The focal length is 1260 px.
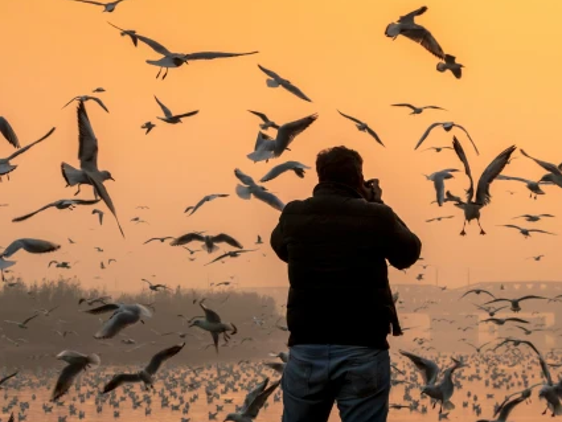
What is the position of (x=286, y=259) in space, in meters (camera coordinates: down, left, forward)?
(0.30, -0.03, 7.83)

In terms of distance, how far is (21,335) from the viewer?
5304 cm

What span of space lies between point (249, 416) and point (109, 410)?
22.1 m

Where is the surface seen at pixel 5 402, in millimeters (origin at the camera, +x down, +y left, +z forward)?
(5231, 7485, 34142)

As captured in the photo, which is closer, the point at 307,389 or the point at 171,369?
the point at 307,389

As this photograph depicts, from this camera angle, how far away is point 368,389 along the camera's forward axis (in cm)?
748

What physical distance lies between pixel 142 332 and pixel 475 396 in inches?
949

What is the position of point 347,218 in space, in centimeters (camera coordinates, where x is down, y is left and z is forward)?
(5, -39, 759)

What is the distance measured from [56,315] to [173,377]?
12.4 m

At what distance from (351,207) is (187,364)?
47895 millimetres

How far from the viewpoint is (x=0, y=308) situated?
183 feet

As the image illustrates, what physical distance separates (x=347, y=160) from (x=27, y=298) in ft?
169

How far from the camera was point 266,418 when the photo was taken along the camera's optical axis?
34495mm

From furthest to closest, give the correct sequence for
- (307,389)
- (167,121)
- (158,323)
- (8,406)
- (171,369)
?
(158,323) > (171,369) > (8,406) > (167,121) > (307,389)

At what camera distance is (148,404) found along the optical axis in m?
35.0

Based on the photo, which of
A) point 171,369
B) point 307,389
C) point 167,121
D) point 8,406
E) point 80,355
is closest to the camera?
point 307,389

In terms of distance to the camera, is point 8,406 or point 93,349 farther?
point 93,349

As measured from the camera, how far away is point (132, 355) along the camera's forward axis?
180 ft

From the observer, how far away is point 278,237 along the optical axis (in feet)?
26.0

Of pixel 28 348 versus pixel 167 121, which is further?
pixel 28 348

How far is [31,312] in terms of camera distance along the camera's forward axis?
56.3 m

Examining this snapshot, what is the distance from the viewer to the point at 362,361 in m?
7.45

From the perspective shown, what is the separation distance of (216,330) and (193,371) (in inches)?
1469
